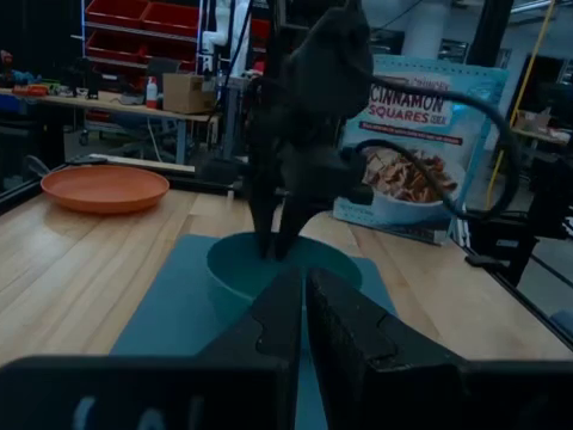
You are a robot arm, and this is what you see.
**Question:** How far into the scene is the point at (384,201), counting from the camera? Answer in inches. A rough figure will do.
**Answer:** 27 inches

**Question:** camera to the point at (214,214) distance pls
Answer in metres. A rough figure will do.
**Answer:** 0.66 metres

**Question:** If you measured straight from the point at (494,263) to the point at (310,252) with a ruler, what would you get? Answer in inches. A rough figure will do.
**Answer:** 14 inches

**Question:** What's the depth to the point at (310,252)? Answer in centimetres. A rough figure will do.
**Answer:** 43 centimetres

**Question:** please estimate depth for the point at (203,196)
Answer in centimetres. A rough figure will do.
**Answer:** 74 centimetres

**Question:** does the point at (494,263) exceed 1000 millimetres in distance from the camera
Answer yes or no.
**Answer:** no

